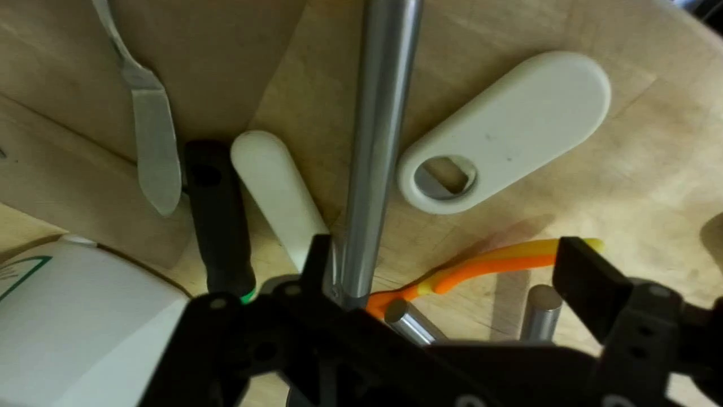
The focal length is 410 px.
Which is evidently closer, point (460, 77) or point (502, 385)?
point (502, 385)

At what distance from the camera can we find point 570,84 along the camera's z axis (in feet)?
0.556

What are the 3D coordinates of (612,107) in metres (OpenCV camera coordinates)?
(0.110, -0.043, 0.183)

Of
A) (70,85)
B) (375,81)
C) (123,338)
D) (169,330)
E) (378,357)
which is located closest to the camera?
(378,357)

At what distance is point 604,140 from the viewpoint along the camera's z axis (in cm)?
19.4

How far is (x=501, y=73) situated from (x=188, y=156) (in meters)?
0.147

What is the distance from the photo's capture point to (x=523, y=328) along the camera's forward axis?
0.822 feet

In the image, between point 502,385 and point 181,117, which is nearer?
point 502,385

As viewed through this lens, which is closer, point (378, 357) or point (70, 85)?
point (378, 357)

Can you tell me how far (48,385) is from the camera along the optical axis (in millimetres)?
194

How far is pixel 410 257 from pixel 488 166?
8.2cm

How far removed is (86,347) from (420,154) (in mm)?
196

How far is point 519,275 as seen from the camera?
0.259m

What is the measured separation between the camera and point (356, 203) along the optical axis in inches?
7.76

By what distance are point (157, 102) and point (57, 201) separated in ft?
0.347

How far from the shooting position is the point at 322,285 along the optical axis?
12.7 cm

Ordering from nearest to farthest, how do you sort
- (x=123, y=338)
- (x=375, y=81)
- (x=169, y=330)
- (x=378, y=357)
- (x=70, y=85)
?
1. (x=378, y=357)
2. (x=375, y=81)
3. (x=70, y=85)
4. (x=123, y=338)
5. (x=169, y=330)

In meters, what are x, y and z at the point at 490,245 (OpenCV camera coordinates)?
(0.074, 0.024, 0.241)

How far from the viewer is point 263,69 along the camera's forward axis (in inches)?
7.18

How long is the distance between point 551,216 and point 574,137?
5.5cm

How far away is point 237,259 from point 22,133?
124 millimetres

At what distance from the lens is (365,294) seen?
0.234 metres

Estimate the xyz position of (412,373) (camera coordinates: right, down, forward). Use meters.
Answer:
(0.009, 0.031, 0.076)
